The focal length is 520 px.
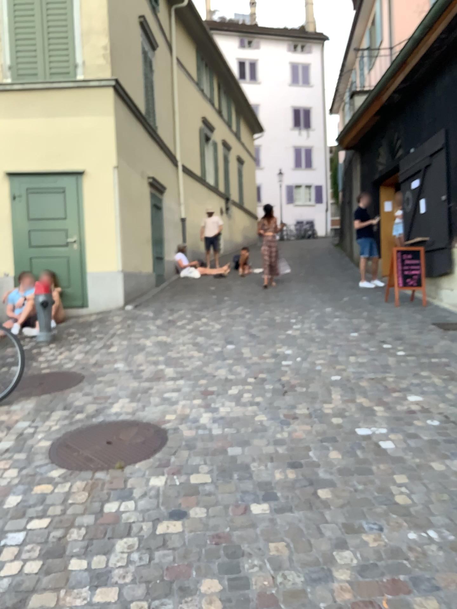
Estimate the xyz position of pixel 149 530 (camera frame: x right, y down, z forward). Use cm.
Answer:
(-35, 105, 233)

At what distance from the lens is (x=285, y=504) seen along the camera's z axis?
2516mm

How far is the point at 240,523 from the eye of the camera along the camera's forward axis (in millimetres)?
2365

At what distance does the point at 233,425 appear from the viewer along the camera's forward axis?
3459mm

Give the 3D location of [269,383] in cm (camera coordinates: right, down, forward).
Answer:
(35, 72, 434)

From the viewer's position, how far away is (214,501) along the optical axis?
254 centimetres

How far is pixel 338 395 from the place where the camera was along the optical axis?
13.1 feet

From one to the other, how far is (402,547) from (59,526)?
153cm

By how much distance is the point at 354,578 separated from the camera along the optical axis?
1.98 meters

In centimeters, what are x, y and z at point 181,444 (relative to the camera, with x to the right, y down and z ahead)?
(-29, 91, 319)

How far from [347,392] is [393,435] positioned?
802 millimetres

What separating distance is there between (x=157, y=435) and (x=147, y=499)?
779mm

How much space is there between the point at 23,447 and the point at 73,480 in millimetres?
619

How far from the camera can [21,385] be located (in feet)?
14.4

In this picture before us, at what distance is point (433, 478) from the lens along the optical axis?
273 centimetres

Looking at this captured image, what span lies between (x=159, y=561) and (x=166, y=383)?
235cm

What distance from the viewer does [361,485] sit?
2680 mm
